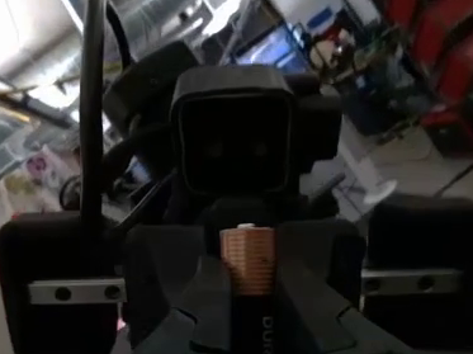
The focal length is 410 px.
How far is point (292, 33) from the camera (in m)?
4.666
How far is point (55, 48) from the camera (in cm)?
407.2
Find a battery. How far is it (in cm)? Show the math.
Location: (242, 264)
Opposite edges: (247, 223), (247, 295)
Apparent size = 295 − 223 = 72 px
True size ≈ 1.6 cm
Distance = focal length × true size / apparent size = 410 × 1.6 / 72 = 9.1 cm
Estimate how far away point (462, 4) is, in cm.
280.4
